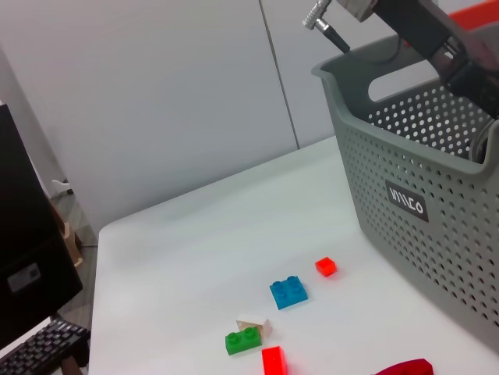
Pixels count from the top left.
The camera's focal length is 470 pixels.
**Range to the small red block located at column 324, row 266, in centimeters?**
49.9 cm

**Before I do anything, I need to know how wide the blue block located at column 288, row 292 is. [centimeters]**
3.1 cm

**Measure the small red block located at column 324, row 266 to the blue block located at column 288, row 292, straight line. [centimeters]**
4.9 cm

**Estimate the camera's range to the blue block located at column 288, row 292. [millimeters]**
480 mm

